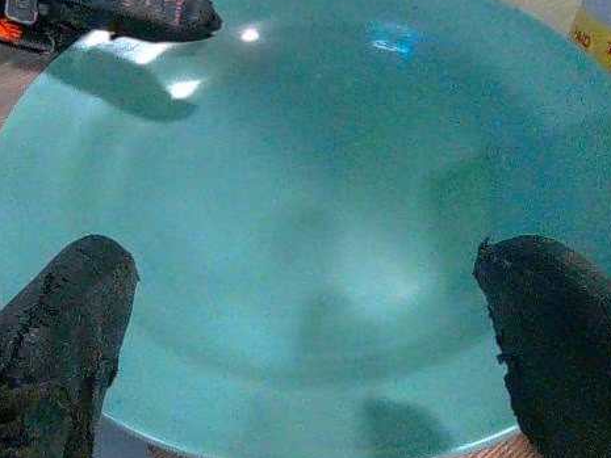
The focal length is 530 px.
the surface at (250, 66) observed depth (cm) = 24.0
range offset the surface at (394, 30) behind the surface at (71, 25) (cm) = 3.5
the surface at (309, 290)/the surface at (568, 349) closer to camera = surface at (568, 349)
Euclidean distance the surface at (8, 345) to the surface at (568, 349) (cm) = 7.3
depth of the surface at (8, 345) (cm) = 6.2
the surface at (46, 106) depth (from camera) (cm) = 20.0
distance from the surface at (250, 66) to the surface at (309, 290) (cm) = 11.7
